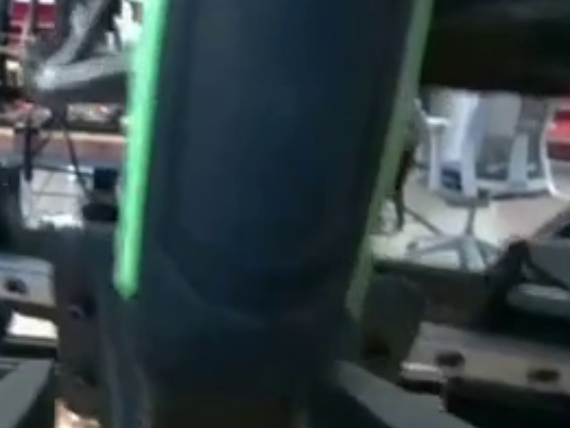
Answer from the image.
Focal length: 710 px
[INFO] the surface at (199, 204) to the surface at (182, 53) dist: 1.9 cm.
[INFO] the surface at (553, 284) behind the surface at (182, 53) (depth): 6.7 cm.
[INFO] depth of the surface at (79, 295): 14.2 cm.
[INFO] camera depth of the surface at (108, 160): 177.8 cm.
[INFO] which farther the surface at (92, 151) or the surface at (400, 394): The surface at (92, 151).
[INFO] Euclidean distance the surface at (400, 394) to the surface at (553, 284): 7.5 cm.
